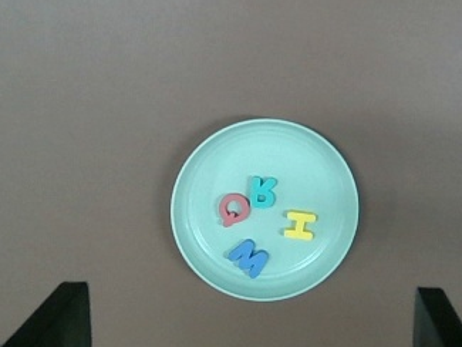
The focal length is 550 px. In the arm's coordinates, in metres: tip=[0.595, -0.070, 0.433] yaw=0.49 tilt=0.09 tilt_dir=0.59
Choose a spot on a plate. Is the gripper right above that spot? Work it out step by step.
Plate: pixel (263, 202)
Where the gripper would land: (243, 133)
Offset right in the image ≈ 0.020 m
Offset up in the image ≈ -0.077 m
Image right, in the arm's axes = (cos(yaw), sin(yaw)) = (cos(0.49), sin(0.49)) = (0.882, 0.471)
Image up, in the arm's axes = (-sin(yaw), cos(yaw)) = (-0.471, 0.882)
Move = offset right · image right + offset up · image up = 0.020 · (0.882, 0.471) + (-0.077) · (-0.471, 0.882) = (0.054, -0.058) m
Target = tip + move = (0.595, -0.070) + (0.054, -0.058) = (0.649, -0.128) m
Distance to move = √(0.054² + (-0.058)²) = 0.079 m
Lined up (within 0.02 m)? 0.079 ≥ 0.02, so no
